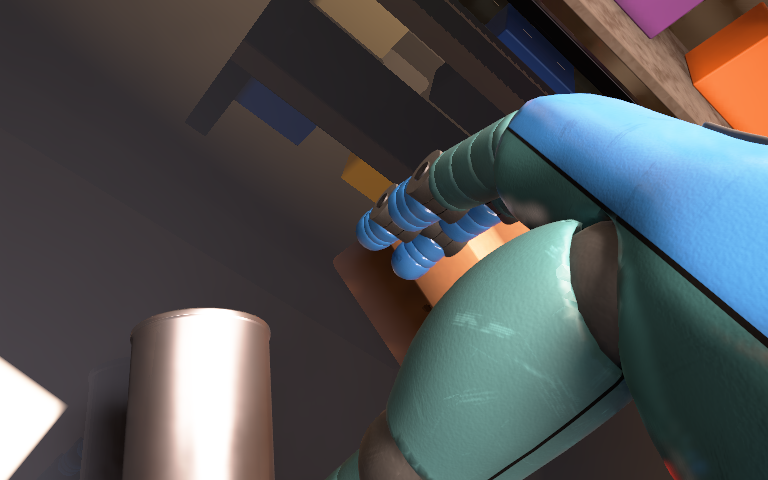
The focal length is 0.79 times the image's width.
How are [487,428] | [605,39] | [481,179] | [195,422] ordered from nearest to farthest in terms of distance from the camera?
[487,428]
[481,179]
[195,422]
[605,39]

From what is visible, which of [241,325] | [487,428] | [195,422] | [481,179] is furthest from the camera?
[241,325]

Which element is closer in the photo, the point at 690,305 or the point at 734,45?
the point at 690,305

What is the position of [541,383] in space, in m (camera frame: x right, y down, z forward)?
(0.021, 0.019, 0.083)

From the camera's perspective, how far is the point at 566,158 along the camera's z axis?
0.10 metres

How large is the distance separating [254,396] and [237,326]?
1.23 inches

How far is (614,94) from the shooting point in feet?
3.08

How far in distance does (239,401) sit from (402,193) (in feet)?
0.41

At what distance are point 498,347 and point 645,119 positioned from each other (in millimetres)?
46

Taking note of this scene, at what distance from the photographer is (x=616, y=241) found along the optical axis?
3.26 inches

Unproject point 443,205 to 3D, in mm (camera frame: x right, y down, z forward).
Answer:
(16, -10, 170)

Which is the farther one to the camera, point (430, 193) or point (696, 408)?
point (430, 193)

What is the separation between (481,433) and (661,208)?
0.131 feet

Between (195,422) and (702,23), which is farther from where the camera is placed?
(702,23)

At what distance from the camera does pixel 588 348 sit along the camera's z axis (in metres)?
0.08

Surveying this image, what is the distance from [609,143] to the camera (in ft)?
0.31

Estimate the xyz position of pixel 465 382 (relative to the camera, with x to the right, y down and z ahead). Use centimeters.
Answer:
(1.2, 2.0, 8.8)

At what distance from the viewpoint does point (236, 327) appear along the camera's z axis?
27.0 cm

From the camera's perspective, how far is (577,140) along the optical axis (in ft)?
0.34

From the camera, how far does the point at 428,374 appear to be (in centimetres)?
9.3

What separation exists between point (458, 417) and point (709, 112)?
177.3 centimetres

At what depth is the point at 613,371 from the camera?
82mm

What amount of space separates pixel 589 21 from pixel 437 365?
1436 millimetres
